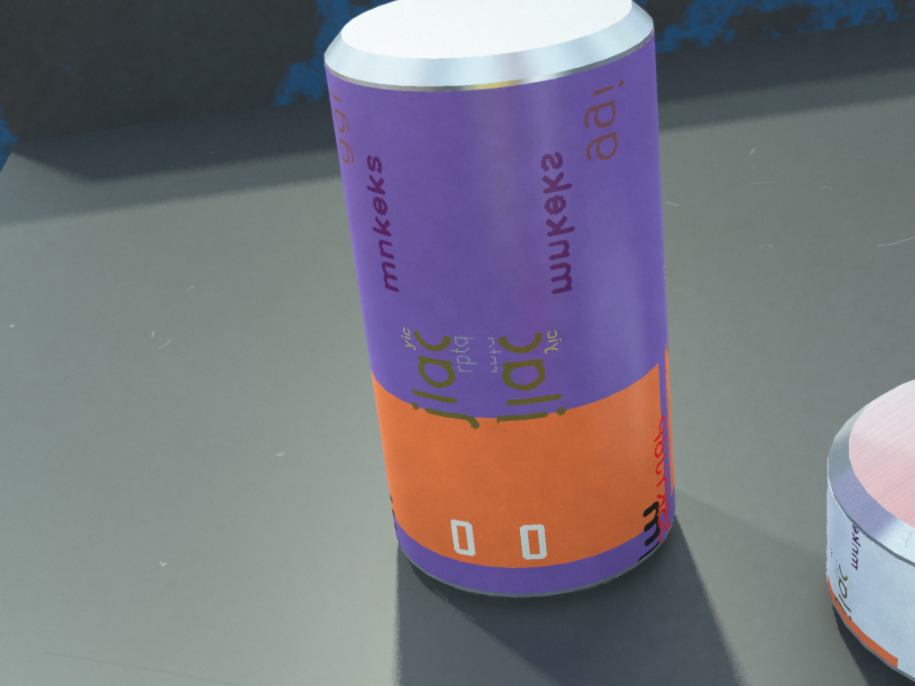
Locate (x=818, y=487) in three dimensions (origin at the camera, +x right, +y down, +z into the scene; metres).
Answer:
(0.086, 0.034, 0.338)

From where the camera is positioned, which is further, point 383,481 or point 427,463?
point 383,481

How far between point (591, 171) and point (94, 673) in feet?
0.495

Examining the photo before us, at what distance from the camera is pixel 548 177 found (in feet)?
0.864

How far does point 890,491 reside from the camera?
0.272m

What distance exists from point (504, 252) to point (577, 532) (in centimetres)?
6.7

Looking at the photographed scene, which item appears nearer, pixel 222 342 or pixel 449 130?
pixel 449 130

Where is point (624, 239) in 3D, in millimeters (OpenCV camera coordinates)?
(33, -20, 278)

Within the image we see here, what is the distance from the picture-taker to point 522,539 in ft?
0.979

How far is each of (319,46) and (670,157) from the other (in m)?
0.197

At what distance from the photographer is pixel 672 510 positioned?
32.2 centimetres

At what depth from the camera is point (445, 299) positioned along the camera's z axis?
276 millimetres

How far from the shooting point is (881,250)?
454mm

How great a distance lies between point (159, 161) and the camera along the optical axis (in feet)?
2.021

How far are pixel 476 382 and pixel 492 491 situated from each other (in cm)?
2.6

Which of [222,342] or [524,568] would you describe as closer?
[524,568]

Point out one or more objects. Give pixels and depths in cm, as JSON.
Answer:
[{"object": "can", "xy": [512, 284], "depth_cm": 27.2}]

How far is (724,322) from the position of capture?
0.421m
